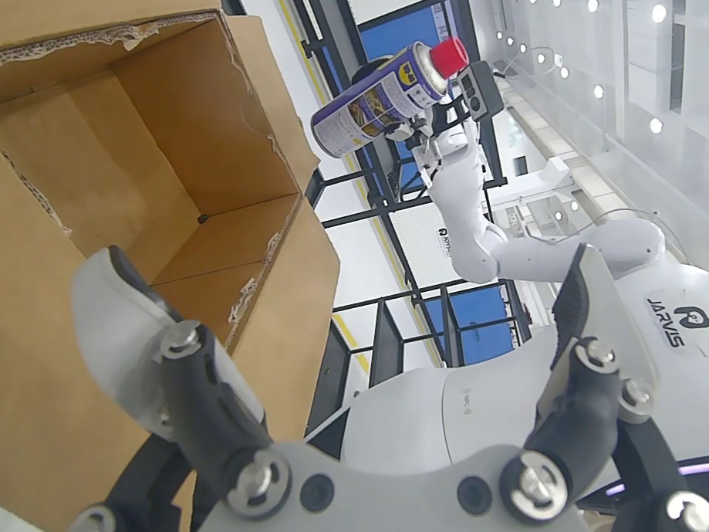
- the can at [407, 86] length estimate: 20 cm
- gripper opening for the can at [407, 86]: 6 cm
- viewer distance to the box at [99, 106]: 39 cm
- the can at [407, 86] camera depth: 39 cm
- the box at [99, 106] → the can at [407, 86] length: 34 cm
